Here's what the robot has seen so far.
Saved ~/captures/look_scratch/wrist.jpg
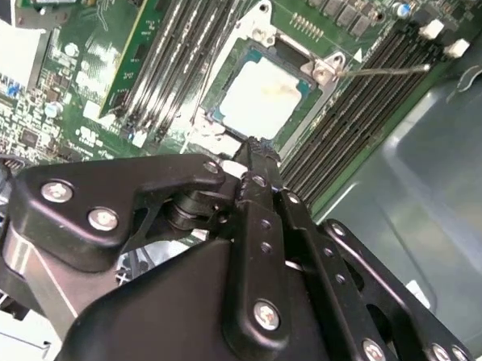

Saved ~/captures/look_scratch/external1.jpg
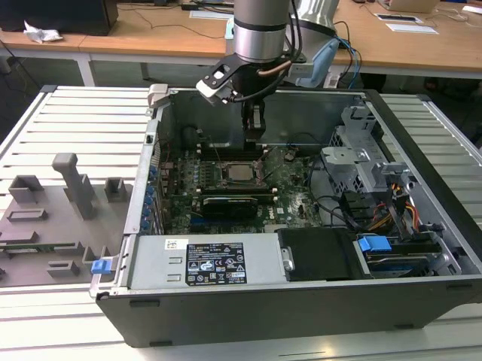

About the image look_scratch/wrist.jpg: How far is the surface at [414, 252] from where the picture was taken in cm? 16.4cm
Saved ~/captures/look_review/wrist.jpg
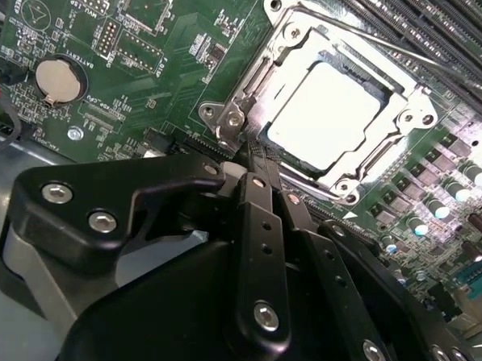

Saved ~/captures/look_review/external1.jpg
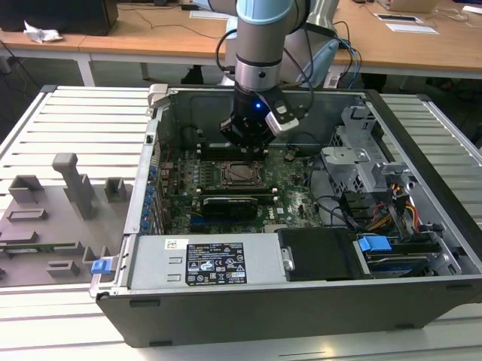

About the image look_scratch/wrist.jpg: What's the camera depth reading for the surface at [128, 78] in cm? 19.4cm
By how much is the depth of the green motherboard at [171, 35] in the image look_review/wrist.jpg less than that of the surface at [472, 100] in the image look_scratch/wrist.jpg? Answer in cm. 4.2cm
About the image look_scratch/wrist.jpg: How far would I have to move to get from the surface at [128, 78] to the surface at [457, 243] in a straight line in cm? 19.7cm
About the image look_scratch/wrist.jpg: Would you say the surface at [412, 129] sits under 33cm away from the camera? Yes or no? yes
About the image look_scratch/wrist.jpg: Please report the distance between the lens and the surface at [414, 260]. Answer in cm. 16.2cm
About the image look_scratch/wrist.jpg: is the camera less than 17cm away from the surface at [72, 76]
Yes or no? no
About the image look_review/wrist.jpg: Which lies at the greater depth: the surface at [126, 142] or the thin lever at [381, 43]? the surface at [126, 142]
